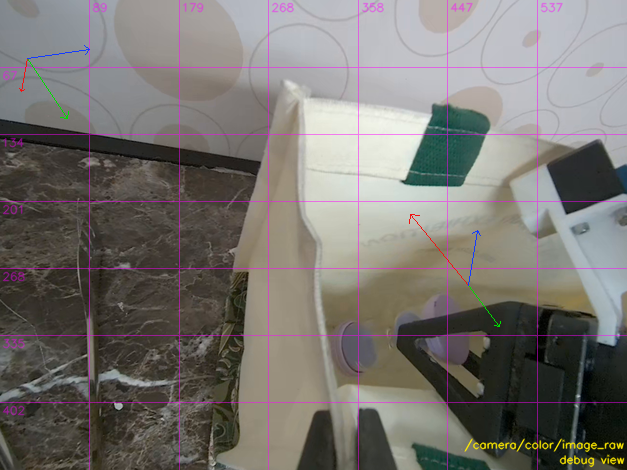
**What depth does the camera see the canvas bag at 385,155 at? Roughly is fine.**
about 15 cm

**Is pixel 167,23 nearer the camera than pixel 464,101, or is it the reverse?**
pixel 167,23

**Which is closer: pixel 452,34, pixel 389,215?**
pixel 389,215

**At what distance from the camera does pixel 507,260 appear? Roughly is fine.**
about 27 cm

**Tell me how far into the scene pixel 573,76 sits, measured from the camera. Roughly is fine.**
about 37 cm

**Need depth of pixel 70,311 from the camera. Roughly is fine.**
about 27 cm

